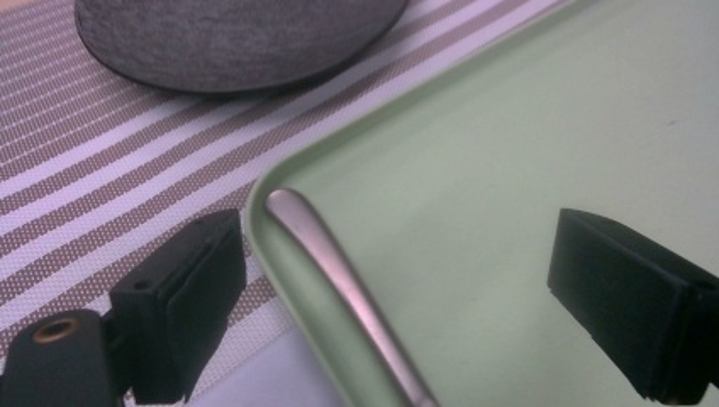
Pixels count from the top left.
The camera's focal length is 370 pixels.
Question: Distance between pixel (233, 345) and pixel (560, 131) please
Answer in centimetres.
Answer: 18.5 cm

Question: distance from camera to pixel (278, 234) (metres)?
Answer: 0.164 m

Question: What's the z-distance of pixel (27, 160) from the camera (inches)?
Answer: 7.5 in

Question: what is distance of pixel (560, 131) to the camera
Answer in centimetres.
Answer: 18.8 cm

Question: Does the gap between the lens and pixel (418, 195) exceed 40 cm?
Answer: No

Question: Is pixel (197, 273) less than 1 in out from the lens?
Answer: No

